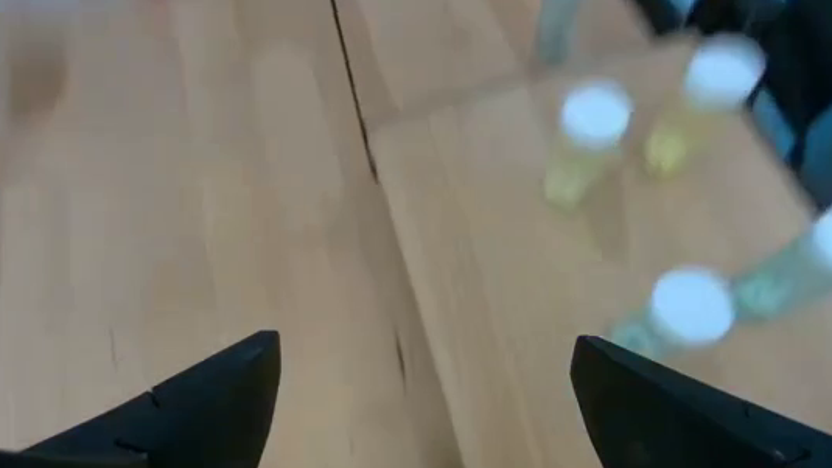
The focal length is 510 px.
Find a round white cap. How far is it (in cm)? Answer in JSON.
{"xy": [597, 109], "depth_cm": 20.2}
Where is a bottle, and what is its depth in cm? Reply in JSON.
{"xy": [725, 70], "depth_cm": 20.2}
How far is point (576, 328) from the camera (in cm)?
23.3
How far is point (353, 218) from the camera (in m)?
0.319
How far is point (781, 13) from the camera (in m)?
0.647
